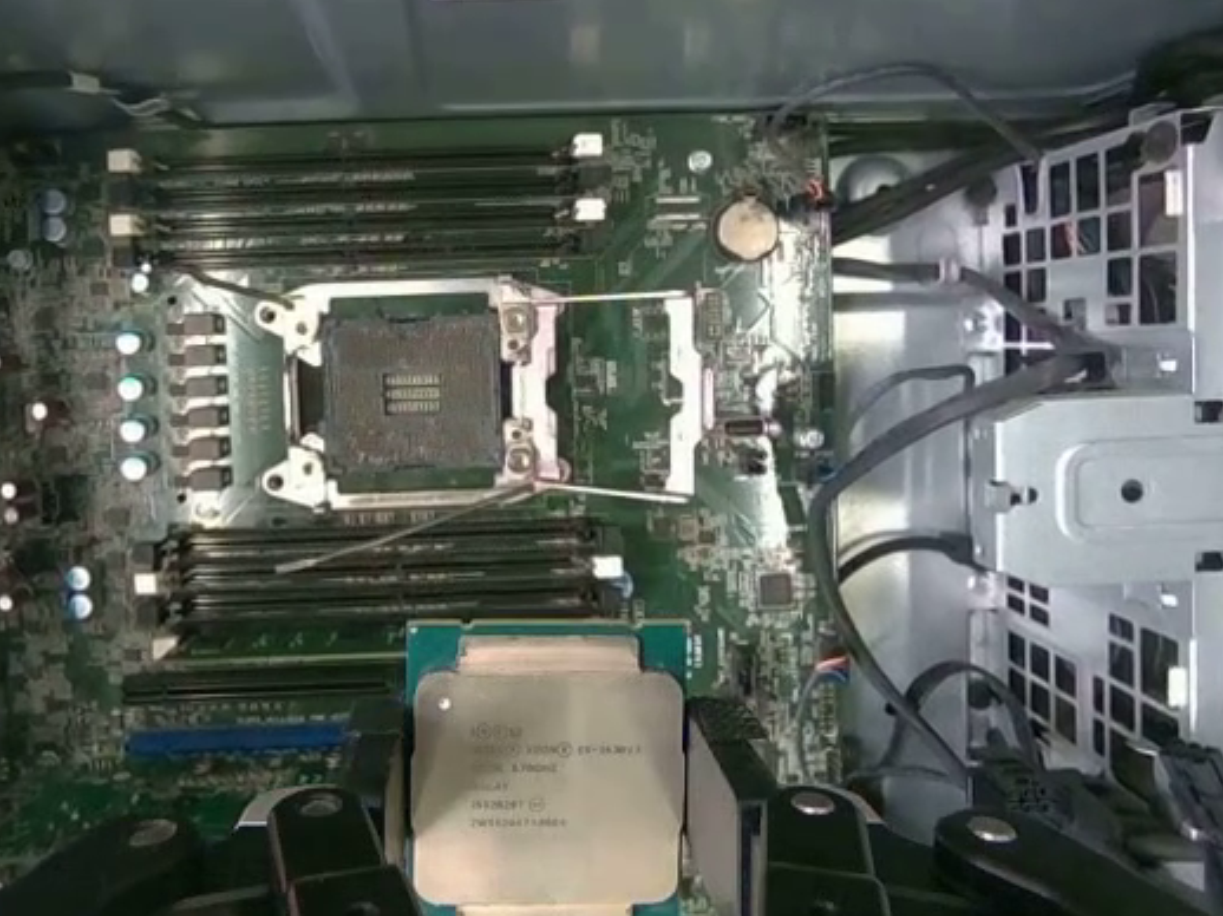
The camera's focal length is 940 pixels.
Q: On a centred gripper, which side is a bumper pad against the cpu socket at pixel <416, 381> least needed, left or right?
A: right
Q: Would shoving the cpu socket leftward bring it closer to the middle of the picture?
A: no
Q: Is the motherboard at pixel <253, 400> closer to the image's left edge than to its right edge?
A: yes
